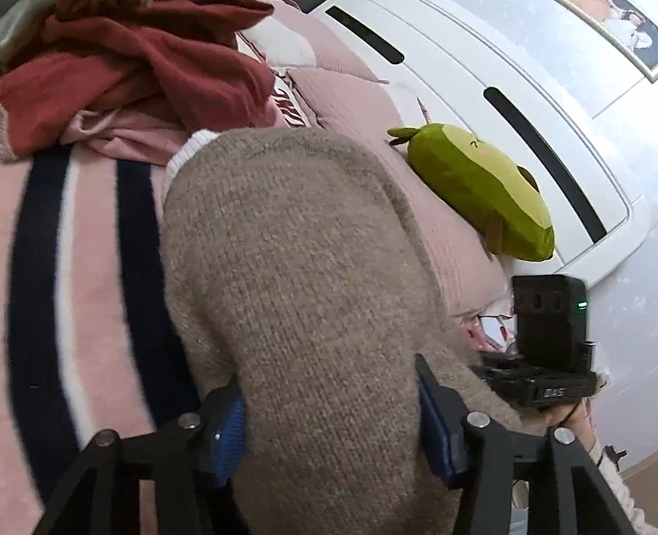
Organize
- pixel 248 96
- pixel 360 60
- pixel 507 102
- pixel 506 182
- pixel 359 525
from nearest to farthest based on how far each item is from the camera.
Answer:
pixel 359 525 < pixel 248 96 < pixel 506 182 < pixel 507 102 < pixel 360 60

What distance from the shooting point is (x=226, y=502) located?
4.64 inches

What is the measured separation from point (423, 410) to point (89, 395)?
0.476ft

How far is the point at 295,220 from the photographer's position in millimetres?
105

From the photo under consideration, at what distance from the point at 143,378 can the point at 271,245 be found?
10.5 cm

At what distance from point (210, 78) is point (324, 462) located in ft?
0.849

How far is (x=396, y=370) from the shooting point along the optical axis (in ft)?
0.295

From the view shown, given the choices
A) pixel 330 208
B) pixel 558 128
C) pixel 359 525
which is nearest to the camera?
pixel 359 525

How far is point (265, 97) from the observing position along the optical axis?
0.264 metres

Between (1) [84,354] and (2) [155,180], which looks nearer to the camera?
(1) [84,354]

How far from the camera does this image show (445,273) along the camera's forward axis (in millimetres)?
408

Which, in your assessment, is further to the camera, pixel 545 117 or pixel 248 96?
pixel 545 117

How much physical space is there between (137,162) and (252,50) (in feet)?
2.135

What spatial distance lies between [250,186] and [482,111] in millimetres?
899

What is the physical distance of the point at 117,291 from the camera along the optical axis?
0.476ft

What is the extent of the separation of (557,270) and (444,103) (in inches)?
22.72

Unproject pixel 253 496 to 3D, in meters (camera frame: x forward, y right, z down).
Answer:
(0.082, -0.026, 0.077)

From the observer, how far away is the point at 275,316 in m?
0.092

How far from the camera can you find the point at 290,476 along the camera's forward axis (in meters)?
0.077

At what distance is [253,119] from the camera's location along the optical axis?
26.3 cm

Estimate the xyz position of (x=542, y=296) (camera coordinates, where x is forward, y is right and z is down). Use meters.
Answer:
(0.230, 0.194, 0.024)

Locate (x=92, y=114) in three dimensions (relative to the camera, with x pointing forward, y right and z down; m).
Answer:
(0.153, -0.170, -0.112)

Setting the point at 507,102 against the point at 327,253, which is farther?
the point at 507,102
